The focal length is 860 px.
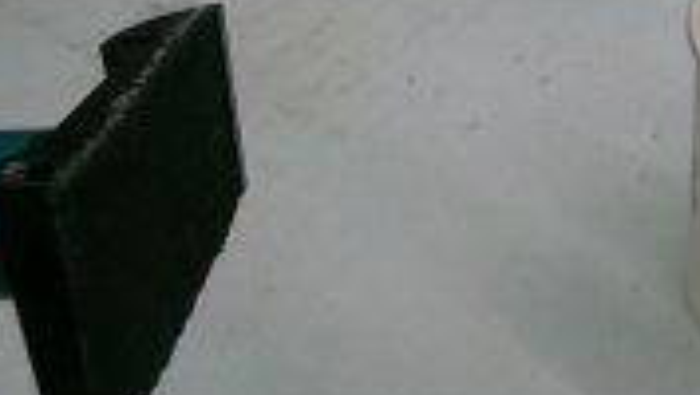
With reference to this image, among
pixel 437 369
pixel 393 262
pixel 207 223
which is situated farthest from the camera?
pixel 393 262

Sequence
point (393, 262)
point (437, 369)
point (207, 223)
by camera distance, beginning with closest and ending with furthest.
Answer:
point (207, 223), point (437, 369), point (393, 262)

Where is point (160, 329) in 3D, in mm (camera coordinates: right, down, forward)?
(-18, 13, 91)

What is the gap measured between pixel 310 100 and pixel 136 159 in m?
0.20

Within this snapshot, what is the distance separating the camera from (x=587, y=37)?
28.9 centimetres

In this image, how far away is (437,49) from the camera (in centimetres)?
29.4

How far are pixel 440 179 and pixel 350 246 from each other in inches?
1.34

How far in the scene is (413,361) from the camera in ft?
0.69

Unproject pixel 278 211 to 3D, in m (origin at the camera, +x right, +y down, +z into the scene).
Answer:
(-0.019, 0.003, 0.250)

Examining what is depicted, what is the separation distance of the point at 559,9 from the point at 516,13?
16 millimetres

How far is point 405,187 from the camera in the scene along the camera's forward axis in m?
0.25

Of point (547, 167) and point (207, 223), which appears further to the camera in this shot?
point (547, 167)

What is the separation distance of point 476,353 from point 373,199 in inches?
2.32

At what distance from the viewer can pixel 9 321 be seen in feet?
0.78

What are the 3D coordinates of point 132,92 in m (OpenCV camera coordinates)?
(-0.021, -0.010, 0.086)

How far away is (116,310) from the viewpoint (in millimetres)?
83

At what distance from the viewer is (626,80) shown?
269mm

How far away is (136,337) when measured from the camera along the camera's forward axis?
0.282 ft

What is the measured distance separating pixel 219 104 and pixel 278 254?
13.5cm

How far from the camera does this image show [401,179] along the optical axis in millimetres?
252

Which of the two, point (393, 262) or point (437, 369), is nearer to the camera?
point (437, 369)

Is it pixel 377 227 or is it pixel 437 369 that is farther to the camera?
pixel 377 227
